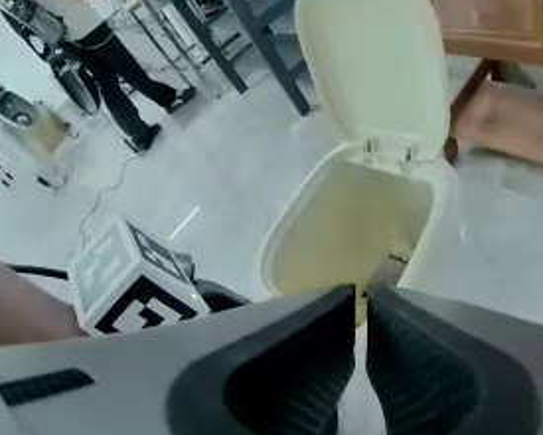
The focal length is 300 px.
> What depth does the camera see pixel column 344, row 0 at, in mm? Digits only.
251
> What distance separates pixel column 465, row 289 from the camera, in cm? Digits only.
57.3
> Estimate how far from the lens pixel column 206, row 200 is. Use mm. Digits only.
1304
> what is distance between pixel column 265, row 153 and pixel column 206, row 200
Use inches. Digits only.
12.5
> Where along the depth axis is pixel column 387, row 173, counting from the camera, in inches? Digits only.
15.1
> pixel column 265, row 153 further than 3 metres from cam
No.
